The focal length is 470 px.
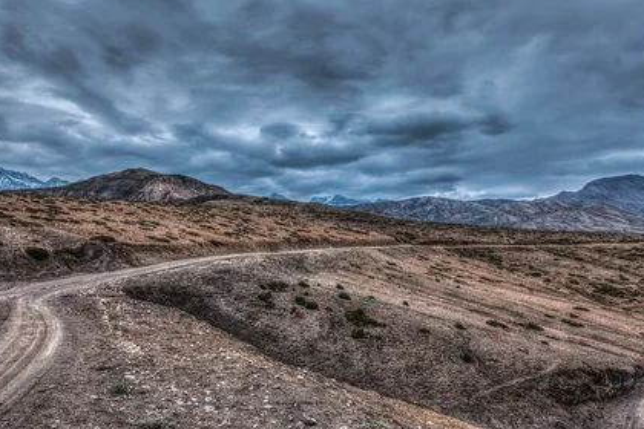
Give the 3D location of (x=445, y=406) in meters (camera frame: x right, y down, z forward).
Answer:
(6.82, 10.64, 25.70)

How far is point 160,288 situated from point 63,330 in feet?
32.4

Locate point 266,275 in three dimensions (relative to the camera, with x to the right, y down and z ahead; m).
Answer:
(-4.74, 5.20, 39.78)

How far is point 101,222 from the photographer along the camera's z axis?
54.7 meters

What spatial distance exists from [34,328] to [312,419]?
628 inches

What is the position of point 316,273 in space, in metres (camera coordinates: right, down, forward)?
(-0.51, 5.94, 46.56)

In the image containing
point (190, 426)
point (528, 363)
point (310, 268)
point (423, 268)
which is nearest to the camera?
point (190, 426)

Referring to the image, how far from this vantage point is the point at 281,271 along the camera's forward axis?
140 feet

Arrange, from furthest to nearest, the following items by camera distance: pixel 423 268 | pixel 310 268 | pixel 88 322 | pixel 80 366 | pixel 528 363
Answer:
pixel 423 268
pixel 310 268
pixel 528 363
pixel 88 322
pixel 80 366

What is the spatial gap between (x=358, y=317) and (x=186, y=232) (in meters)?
34.1

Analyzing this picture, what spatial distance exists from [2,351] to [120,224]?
126 ft

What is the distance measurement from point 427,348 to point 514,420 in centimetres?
675

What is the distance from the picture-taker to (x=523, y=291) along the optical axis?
55.3 meters

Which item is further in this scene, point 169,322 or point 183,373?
point 169,322

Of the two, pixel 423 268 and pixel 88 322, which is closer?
pixel 88 322

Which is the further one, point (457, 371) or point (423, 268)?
point (423, 268)

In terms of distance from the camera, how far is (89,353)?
67.8 ft

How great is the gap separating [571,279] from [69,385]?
2805 inches

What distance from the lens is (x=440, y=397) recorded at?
1045 inches

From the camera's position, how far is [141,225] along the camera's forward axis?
59.0 metres

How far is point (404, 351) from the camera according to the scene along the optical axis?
30445mm

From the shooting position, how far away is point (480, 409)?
26236 millimetres

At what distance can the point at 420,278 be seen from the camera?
172 ft
